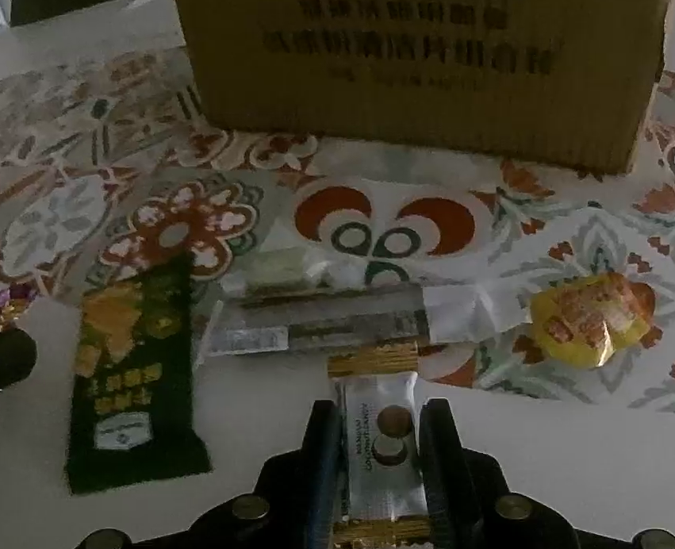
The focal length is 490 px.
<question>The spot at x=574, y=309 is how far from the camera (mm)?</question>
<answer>It's about 140 mm away.</answer>
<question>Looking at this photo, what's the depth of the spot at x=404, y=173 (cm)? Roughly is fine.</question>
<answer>I'd estimate 22 cm.</answer>
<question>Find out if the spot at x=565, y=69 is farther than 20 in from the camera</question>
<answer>no</answer>
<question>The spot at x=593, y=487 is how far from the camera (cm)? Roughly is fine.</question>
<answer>The depth is 12 cm.</answer>
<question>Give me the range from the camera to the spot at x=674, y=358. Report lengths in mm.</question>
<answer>Its depth is about 138 mm.</answer>
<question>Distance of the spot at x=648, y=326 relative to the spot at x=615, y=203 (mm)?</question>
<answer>My estimate is 81 mm.</answer>
